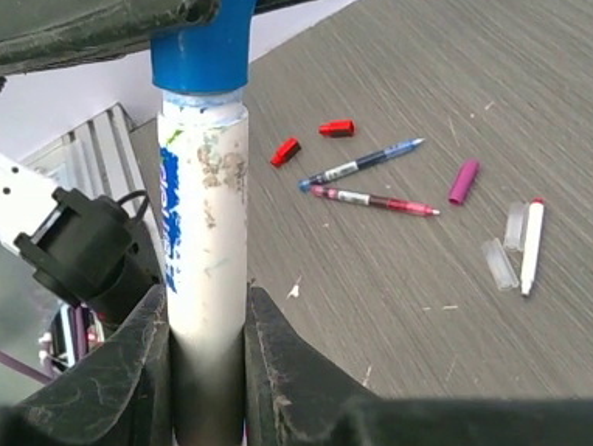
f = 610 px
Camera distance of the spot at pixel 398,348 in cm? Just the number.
47.6

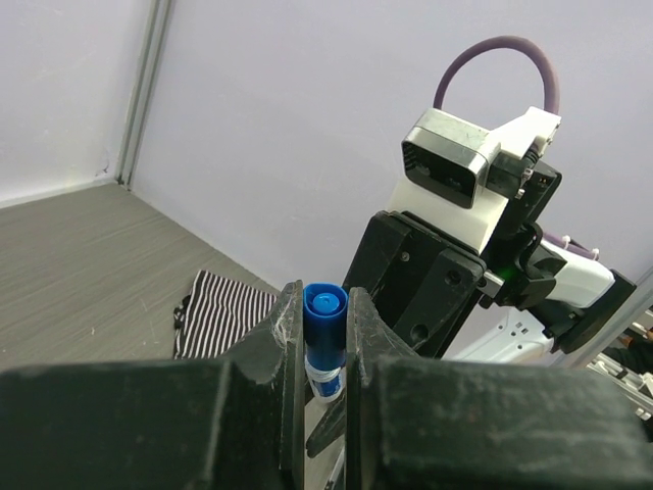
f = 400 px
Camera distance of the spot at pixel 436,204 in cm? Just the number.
22.0

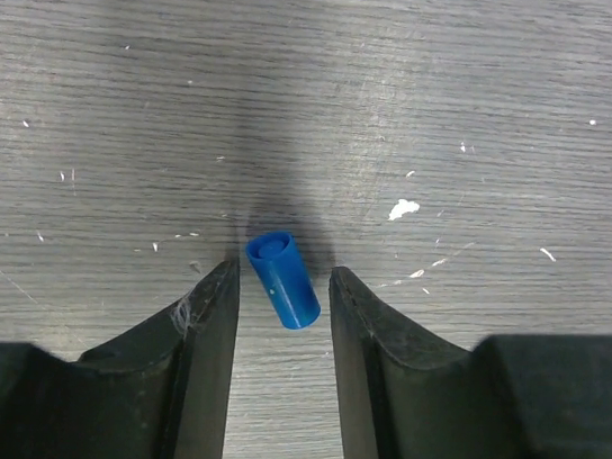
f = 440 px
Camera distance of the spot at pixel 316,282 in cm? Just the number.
15.9

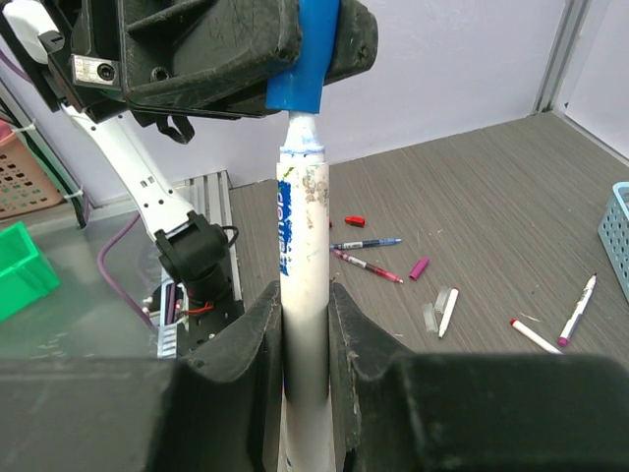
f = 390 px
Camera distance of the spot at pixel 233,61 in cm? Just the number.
10.3

